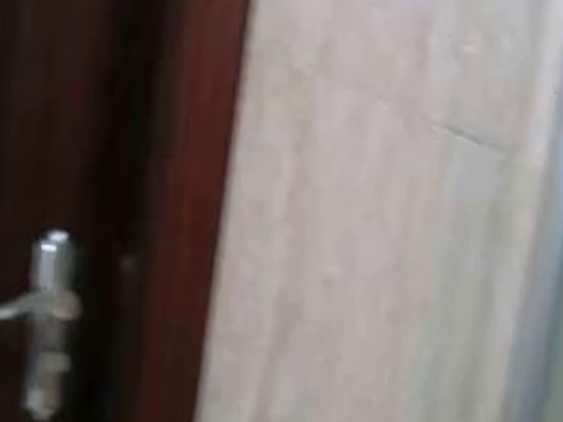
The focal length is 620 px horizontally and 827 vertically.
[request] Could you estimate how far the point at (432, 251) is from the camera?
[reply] It's 72.1 centimeters away.
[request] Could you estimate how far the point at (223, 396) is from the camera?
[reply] It's 58.0 centimeters away.
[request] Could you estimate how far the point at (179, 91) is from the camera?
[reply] It's 53.8 centimeters away.
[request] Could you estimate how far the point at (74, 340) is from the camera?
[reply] It's 56.9 centimeters away.
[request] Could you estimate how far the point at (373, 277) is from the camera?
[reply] It's 67.4 centimeters away.
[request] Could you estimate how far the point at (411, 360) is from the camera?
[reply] It's 71.3 centimeters away.
